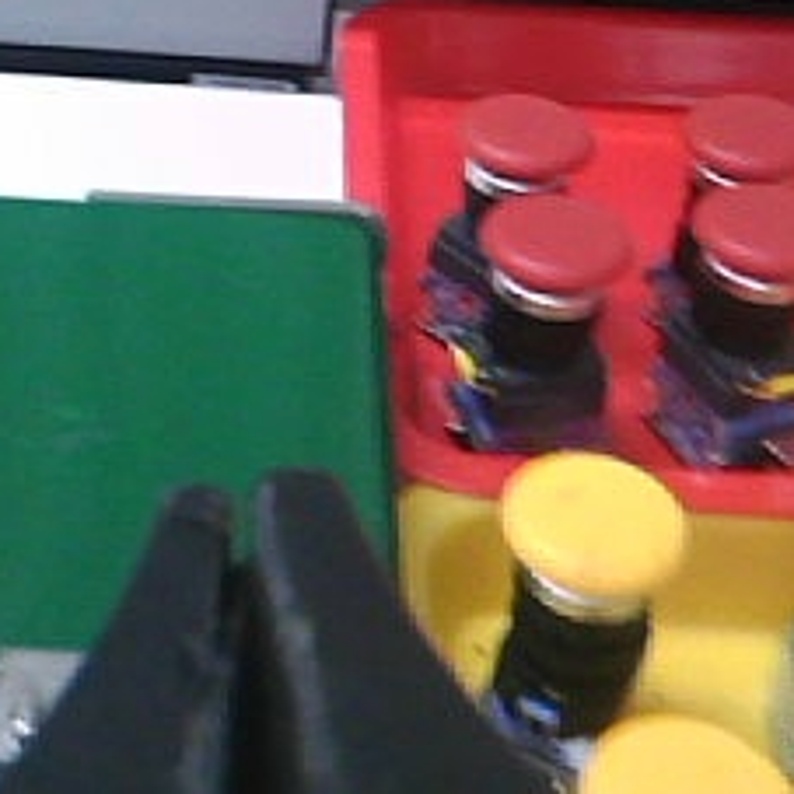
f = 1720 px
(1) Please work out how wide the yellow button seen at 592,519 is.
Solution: 3.7 cm
